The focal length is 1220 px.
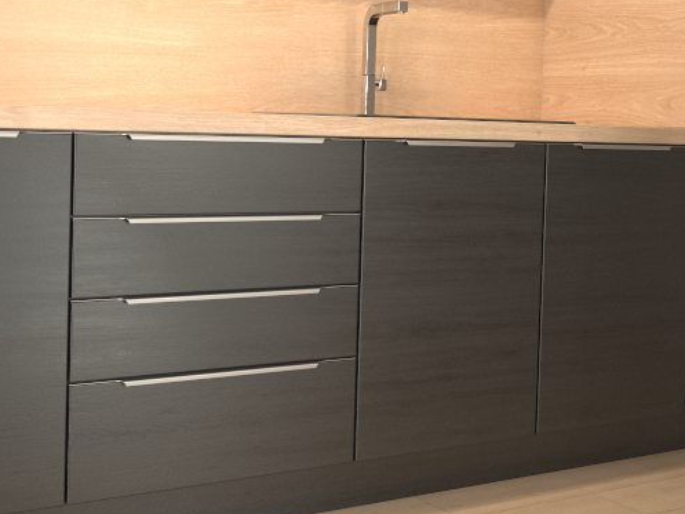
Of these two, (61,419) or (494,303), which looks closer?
(61,419)

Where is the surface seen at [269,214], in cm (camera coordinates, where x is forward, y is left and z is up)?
(250, 15, 9)

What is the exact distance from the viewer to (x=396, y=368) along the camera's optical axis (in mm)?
2675

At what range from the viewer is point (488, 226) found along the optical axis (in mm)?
2762

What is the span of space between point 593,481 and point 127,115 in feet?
4.68

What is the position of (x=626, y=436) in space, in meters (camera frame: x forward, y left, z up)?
(3.12, -0.73, -0.46)

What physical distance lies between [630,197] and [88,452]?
1.43 metres

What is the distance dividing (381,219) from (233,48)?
0.71 m

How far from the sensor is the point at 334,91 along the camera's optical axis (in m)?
3.20

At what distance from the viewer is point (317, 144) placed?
2.51 metres

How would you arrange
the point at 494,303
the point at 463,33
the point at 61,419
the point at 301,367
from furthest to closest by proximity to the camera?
the point at 463,33, the point at 494,303, the point at 301,367, the point at 61,419

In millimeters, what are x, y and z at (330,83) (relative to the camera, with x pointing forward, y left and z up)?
(3190, 32, 455)

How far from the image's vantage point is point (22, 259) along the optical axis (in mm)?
2233

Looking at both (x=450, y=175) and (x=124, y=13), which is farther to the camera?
(x=124, y=13)

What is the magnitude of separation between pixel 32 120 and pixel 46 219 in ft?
0.59

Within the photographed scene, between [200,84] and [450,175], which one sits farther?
[200,84]

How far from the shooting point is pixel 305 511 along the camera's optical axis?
8.71 ft

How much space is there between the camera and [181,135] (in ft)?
7.70

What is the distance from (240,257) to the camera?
245 cm

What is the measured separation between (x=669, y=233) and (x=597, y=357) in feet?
1.24

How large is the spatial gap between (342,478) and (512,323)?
20.7 inches

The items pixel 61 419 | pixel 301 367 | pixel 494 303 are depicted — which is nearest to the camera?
pixel 61 419

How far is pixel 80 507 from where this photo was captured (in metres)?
2.40
